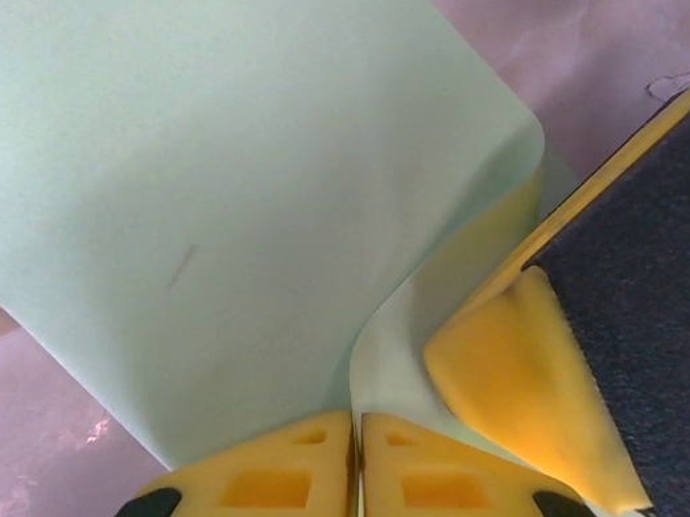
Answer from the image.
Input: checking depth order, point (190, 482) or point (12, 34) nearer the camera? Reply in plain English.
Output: It's point (190, 482).
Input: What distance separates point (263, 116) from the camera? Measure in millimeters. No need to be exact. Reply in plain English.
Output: Approximately 97 mm.
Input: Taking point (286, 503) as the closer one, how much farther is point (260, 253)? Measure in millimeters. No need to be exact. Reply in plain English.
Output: Estimated 20 mm.
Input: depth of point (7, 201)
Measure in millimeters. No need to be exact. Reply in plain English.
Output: It's roughly 85 mm from the lens.
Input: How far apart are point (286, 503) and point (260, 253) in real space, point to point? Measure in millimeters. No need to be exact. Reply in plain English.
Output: It comes to 42 mm.
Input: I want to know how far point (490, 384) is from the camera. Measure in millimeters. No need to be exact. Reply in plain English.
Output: 78 mm.
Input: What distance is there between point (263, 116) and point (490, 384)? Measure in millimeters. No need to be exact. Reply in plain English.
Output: ~62 mm
